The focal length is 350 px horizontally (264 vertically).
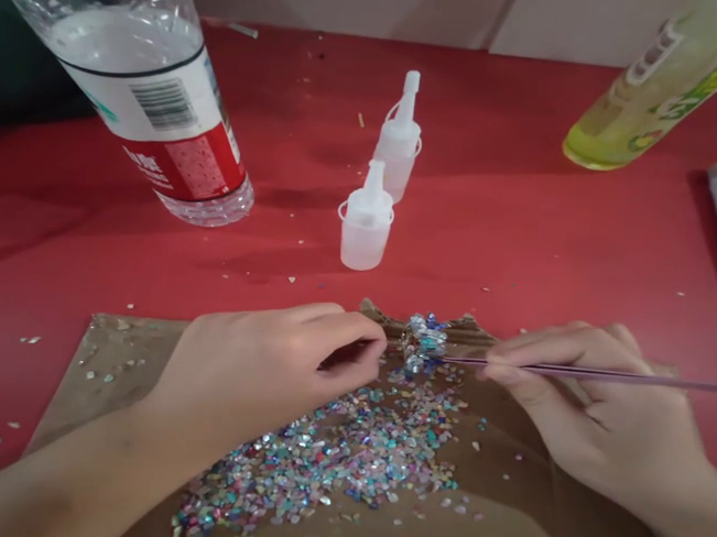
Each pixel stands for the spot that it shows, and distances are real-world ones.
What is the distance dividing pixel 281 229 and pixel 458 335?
16.4cm

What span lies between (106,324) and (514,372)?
23.1 centimetres

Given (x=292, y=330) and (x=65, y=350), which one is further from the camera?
(x=65, y=350)

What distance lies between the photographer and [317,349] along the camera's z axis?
149mm

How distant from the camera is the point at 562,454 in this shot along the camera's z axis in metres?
0.134

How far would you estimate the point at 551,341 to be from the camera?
5.55 inches

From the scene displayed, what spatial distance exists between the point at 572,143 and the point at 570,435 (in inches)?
12.61

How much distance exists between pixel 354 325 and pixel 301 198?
0.577 feet

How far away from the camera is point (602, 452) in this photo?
0.126 metres

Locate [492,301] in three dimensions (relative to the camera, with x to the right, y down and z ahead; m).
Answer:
(0.094, 0.031, 0.247)

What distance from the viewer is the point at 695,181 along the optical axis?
34.6 cm

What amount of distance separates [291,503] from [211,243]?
22.3 centimetres

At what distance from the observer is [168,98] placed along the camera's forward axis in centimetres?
17.7

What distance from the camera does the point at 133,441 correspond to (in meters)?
0.124

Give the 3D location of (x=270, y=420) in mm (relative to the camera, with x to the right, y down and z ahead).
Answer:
(-40, 92, 146)

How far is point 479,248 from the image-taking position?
0.887ft

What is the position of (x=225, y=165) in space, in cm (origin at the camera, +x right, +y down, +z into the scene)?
(-8.0, -7.9, 23.0)

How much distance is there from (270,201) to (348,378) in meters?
0.202

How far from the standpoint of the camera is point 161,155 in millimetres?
204
